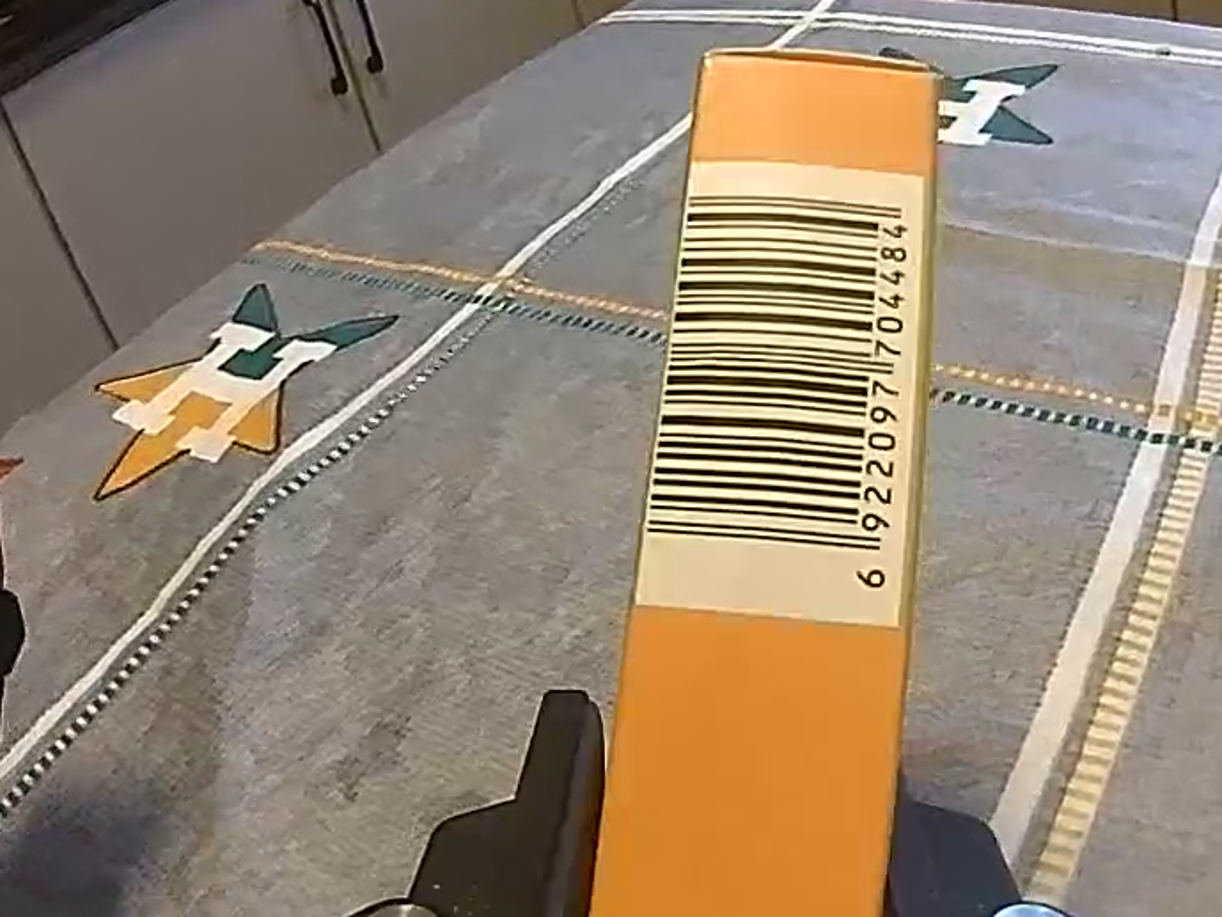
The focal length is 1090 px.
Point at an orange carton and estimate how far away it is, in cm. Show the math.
Location: (772, 600)
Edge pixels: (633, 593), (913, 625)
Apparent span = √((913 − 633)² + (625 − 593)²) = 282 px
Real span ≈ 2.3 cm
Depth = focal length × real span ÷ apparent span = 1090 × 2.3 ÷ 282 = 8.9 cm
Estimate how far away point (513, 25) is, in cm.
130.7
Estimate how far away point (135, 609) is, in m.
0.253
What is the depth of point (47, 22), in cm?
80.3
